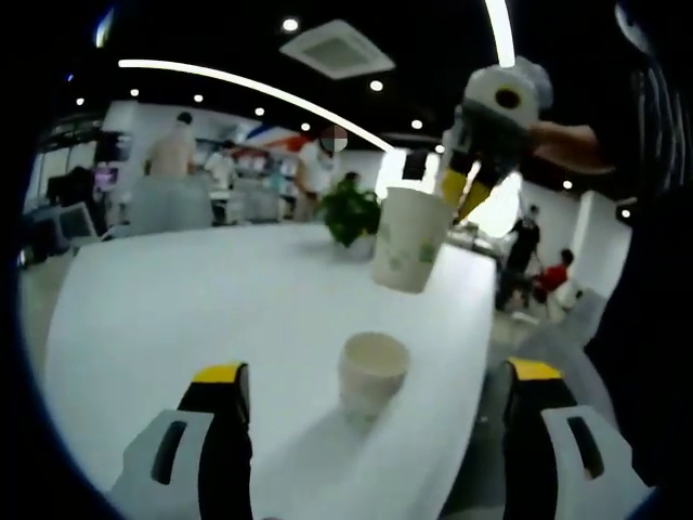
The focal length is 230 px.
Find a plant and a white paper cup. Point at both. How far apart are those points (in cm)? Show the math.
Plant: pixel (352, 210), depth ≈ 78.9 cm
White paper cup: pixel (417, 217), depth ≈ 17.2 cm
Offset across the image ≈ 18.6 cm
Depth offset = 78.9 - 17.2 = 61.7 cm
Total distance = √(offset across the image² + depth offset²) = √(18.6² + 61.7²) = 64.4 cm
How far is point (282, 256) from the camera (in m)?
0.773
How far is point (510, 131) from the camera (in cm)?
17.5
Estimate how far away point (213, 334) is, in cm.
31.5
